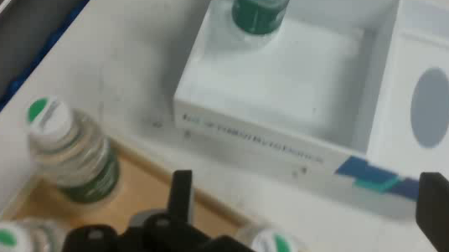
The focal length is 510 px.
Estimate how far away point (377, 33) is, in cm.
61.2
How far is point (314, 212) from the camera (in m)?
0.523
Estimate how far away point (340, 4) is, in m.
0.602
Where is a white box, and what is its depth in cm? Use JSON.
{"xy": [365, 88], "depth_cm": 57.8}
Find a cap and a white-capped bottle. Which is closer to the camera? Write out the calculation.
Cap: at (4, 247), depth ≈ 31.7 cm
White-capped bottle: at (75, 157), depth ≈ 38.9 cm
Compare the depths: 31.7 < 38.9
Closer: cap
